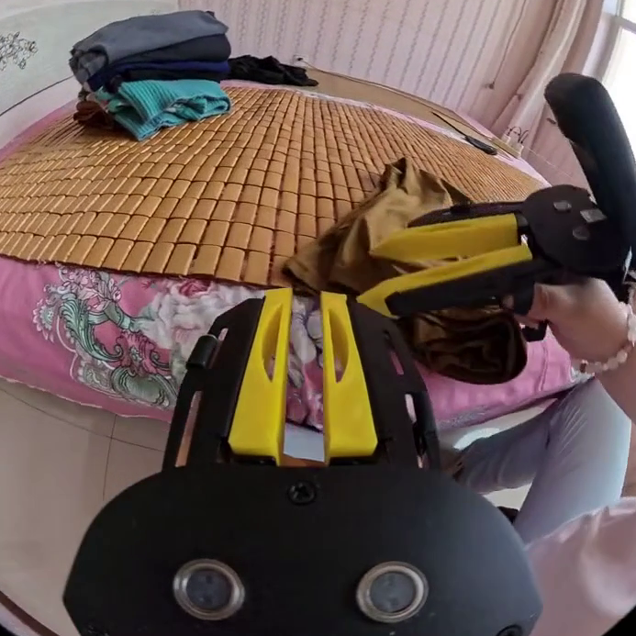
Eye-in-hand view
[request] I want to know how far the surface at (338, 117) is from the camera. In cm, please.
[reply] 59.7
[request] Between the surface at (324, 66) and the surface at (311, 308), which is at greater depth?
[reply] surface at (324, 66)
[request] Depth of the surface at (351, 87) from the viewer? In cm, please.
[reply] 101.1
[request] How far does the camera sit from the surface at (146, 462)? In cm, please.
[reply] 54.5
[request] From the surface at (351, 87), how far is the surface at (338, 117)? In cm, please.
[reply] 76.9
